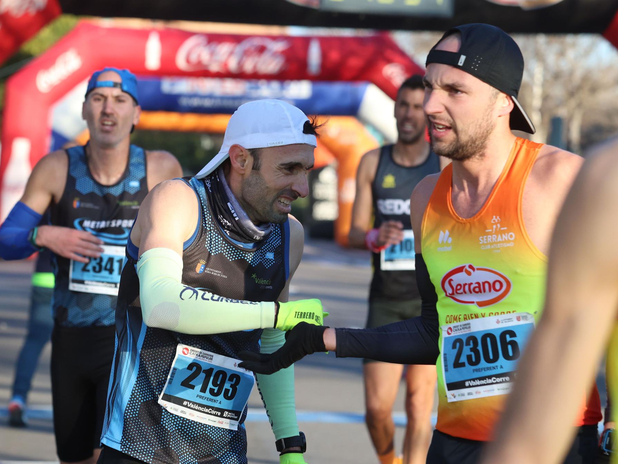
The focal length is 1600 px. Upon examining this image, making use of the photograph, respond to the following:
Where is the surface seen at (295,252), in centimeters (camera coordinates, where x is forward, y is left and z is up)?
(537, 4, -7)

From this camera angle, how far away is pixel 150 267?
437cm

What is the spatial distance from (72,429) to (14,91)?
22388 mm

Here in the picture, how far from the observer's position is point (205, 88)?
121ft

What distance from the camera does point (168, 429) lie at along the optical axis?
4671 mm

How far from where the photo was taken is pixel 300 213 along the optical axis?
6800 cm

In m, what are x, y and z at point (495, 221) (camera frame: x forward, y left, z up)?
(4.66, -0.54, 0.03)

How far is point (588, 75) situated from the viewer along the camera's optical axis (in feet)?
201

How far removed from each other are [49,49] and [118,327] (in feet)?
82.1

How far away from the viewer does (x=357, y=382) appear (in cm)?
1434

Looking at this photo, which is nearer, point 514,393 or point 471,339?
point 514,393

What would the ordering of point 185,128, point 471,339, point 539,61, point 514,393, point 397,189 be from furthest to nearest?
point 539,61
point 185,128
point 397,189
point 471,339
point 514,393

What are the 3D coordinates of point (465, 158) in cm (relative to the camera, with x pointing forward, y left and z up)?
(492, -48, 23)

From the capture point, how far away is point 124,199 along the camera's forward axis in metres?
7.63

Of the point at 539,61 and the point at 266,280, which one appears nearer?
the point at 266,280

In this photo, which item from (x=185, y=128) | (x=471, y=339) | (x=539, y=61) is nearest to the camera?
(x=471, y=339)

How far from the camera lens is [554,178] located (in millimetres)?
4630

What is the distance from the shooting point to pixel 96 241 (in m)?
7.18

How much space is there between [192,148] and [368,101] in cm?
3968

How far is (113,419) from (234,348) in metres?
0.44

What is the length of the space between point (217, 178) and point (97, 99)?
303 cm

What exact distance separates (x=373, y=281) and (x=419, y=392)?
3.73 ft

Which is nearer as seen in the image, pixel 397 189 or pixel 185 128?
pixel 397 189
